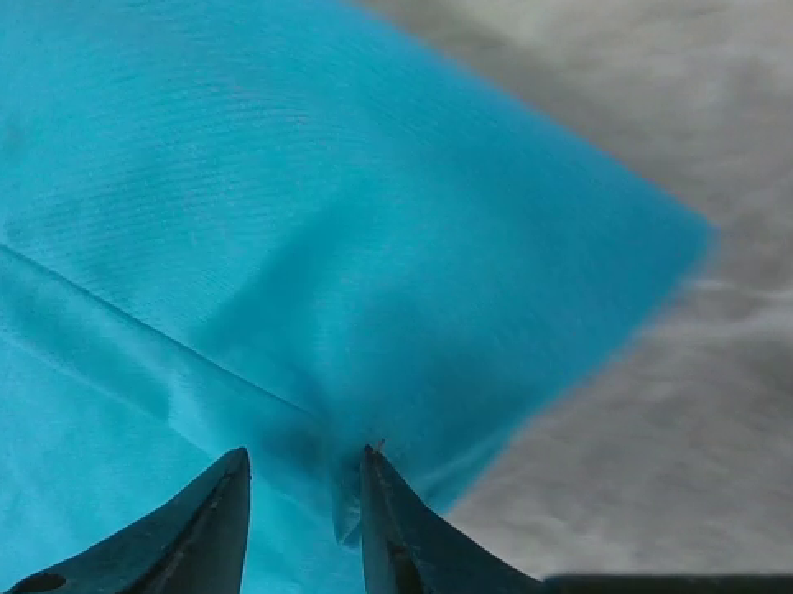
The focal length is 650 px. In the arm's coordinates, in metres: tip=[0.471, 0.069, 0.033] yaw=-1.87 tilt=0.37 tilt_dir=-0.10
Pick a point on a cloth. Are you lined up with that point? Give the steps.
Cloth: at (112, 239)
Going straight down, the gripper lands at: (308, 434)
Offset right in the picture ≈ -0.042 m
Offset up in the picture ≈ 0.048 m
Picture right, in the arm's axes = (cos(yaw), sin(yaw)) = (cos(-1.87), sin(-1.87)) = (-0.295, -0.956)
Picture up, in the arm's axes = (-sin(yaw), cos(yaw)) = (0.956, -0.295)
Move = offset right × picture right + offset up × picture up = -0.042 × (-0.295, -0.956) + 0.048 × (0.956, -0.295) = (0.058, 0.026) m
Target = tip + move = (0.471, 0.069) + (0.058, 0.026) = (0.529, 0.095) m
Length of the move = √(0.058² + 0.026²) = 0.064 m
Lined up (within 0.02 m)? 0.064 ≥ 0.02, so no
